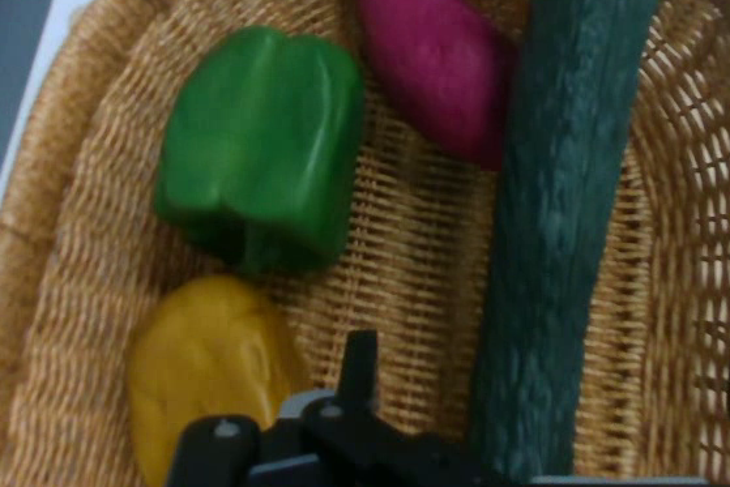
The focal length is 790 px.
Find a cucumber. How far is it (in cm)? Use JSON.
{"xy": [576, 161], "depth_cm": 24.1}
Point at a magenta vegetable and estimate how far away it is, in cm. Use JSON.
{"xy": [430, 43], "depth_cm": 28.9}
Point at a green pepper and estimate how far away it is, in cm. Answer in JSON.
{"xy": [261, 149], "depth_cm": 26.4}
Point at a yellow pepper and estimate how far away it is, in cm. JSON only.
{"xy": [209, 370], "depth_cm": 25.7}
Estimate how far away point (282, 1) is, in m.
0.33
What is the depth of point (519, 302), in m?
0.25
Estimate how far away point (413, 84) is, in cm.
29.0
